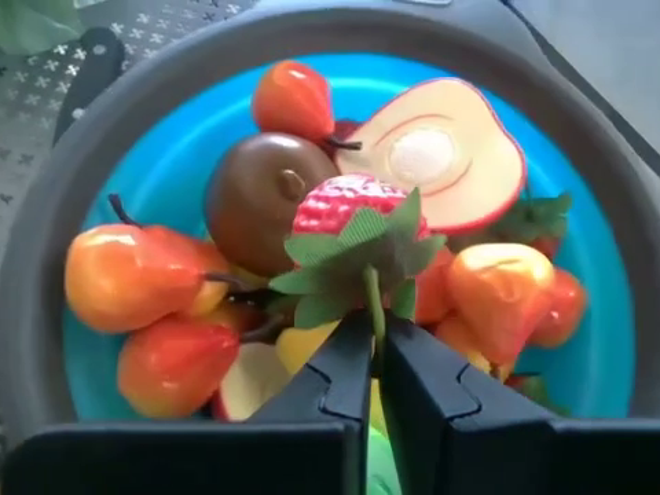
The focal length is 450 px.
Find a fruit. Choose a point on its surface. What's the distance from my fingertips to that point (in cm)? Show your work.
Where the fingertips would meet: pixel (379, 323), depth ≈ 10.9 cm
Fruit: pixel (179, 352), depth ≈ 13.1 cm
Forward = object depth - fingertip depth = 13.1 - 10.9 = 2.2 cm
Right of the fingertips ≈ -5.7 cm
Down from the fingertips ≈ 1.3 cm
Total distance = sqrt(forward^2 + right^2 + down^2) = sqrt(2.2^2 + (-5.7)^2 + 1.3^2) = 6.2 cm
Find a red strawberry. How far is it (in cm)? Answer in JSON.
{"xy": [347, 193], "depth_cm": 11.1}
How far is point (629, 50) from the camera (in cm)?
159.6
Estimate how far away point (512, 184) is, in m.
0.131
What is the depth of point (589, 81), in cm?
152.0
